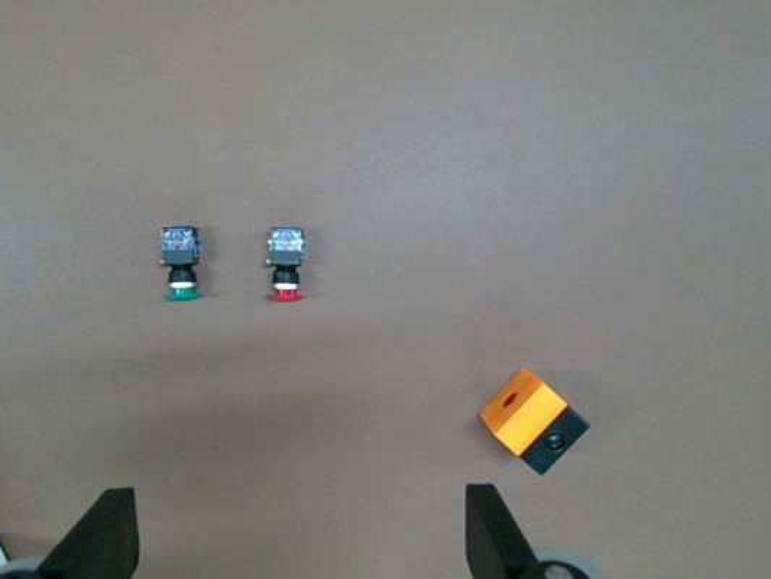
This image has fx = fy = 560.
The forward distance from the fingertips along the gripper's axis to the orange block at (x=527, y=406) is 384 mm.
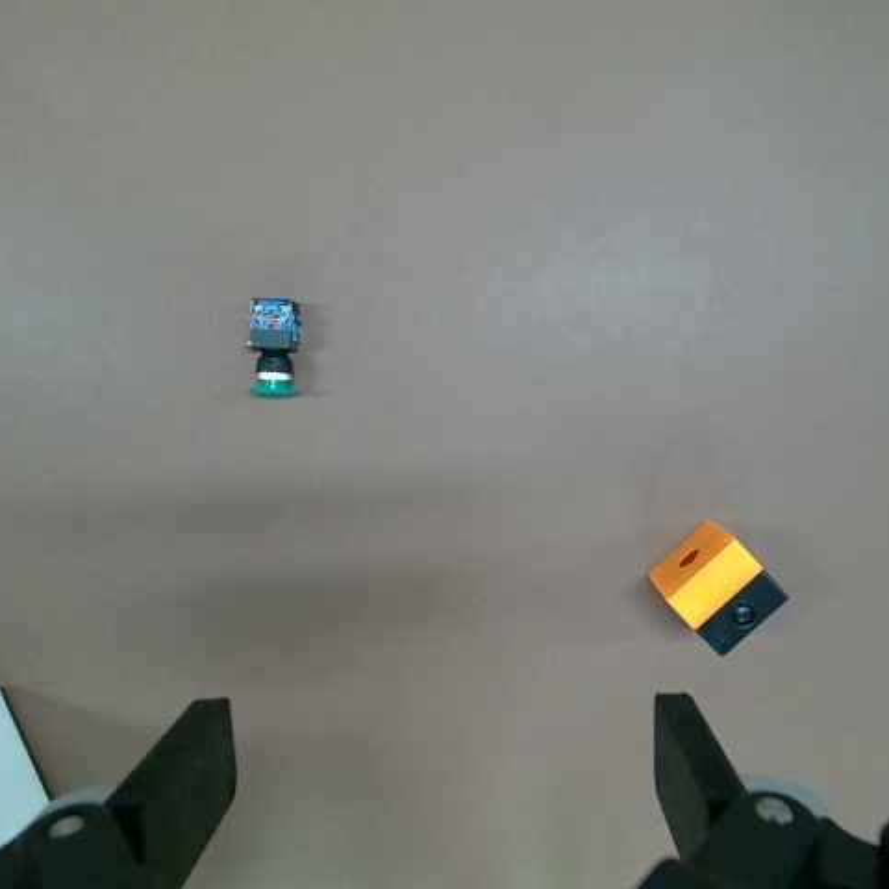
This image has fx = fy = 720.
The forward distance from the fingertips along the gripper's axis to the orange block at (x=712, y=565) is 383 mm.
